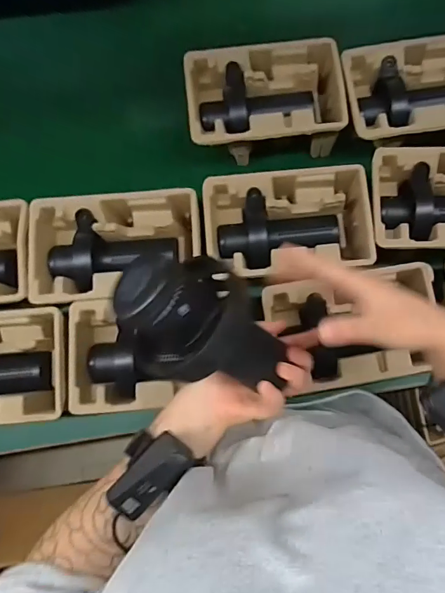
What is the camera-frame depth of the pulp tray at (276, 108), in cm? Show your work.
Edge pixels: (186, 101), (346, 101)
Real size parallel to the image plane ≈ 24.9 cm
Size in pixels = 346 - 186 = 160 px
Focal length ≈ 420 px
Depth = focal length · real size / size in pixels = 420 · 24.9 / 160 = 65.4 cm
